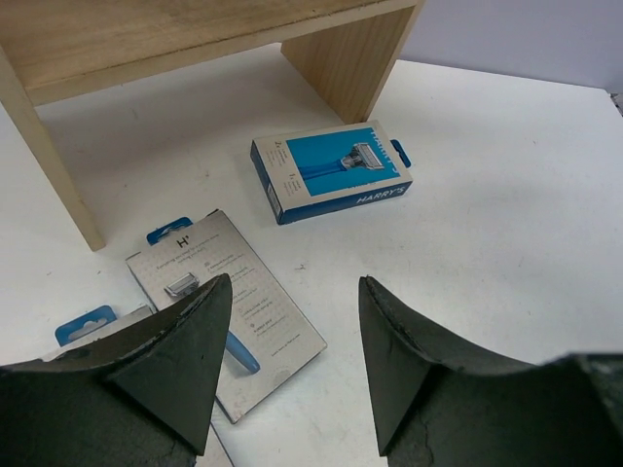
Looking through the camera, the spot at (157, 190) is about 18 inches away.
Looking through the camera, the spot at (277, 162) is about 19 inches away.
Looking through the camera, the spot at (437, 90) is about 26 inches away.
